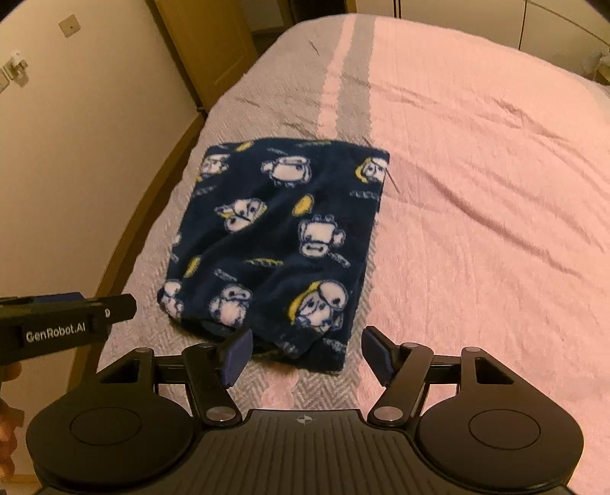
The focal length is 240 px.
Estimate the camera's range to pixel 146,382. Pixel 146,382 sits about 6.1 cm away.
Let me know the depth of pixel 156,404. That's 5.1 cm.
I need to know which is nearer the camera, pixel 204,369 or pixel 356,418. That would be pixel 356,418.
Is pixel 127,360 farther from the camera than pixel 395,438, or is it the other way around? Pixel 127,360 is the more distant one.
Along the viewing direction, how far away is pixel 403,374? Depth: 7.1 cm.
Measure pixel 127,360 to pixel 395,438, straight line. Roughly 9.5 cm in a straight line.
What's the spatial distance between pixel 156,404 and pixel 146,382? Roughly 1.3 cm in a straight line.
What's the length of the vector from pixel 356,418 to pixel 403,374? Around 2.7 cm, point to point.
